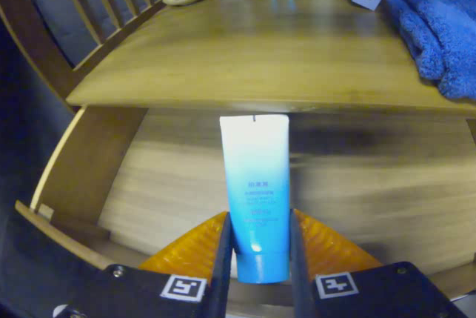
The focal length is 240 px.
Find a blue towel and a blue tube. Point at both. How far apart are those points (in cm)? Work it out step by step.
Blue towel: pixel (458, 55), depth ≈ 11.9 cm
Blue tube: pixel (254, 133), depth ≈ 12.9 cm
Offset across the image ≈ 15.1 cm
Depth offset = 12.9 - 11.9 = 1.0 cm
Total distance = √(offset across the image² + depth offset²) = √(15.1² + 1.0²) = 15.1 cm
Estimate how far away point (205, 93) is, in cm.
19.1
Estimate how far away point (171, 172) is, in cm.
27.8
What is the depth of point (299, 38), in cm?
22.9
